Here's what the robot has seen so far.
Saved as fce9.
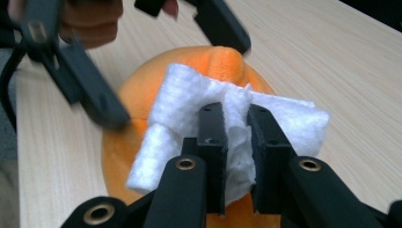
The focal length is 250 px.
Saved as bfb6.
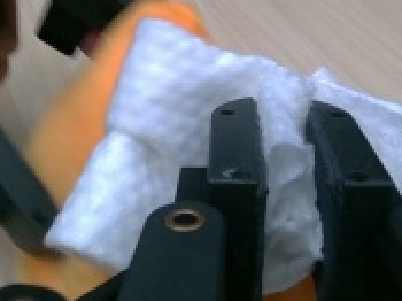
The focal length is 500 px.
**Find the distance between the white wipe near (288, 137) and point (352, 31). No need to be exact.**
0.32 m

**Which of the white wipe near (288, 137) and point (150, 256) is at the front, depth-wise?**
Point (150, 256)

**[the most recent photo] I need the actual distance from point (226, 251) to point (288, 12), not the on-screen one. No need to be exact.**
0.35 m

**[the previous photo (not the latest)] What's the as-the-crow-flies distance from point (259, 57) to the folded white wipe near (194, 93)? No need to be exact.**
0.28 m

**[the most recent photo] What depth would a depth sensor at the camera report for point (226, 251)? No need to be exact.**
0.07 m

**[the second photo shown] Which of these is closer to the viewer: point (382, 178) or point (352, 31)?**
Point (382, 178)

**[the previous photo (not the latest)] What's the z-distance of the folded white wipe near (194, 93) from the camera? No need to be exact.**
0.09 m

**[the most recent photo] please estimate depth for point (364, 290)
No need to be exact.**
0.08 m

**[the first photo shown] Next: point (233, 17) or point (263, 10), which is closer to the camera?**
Point (233, 17)

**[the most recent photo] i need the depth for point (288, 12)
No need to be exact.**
0.39 m

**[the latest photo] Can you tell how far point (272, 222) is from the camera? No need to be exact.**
0.09 m

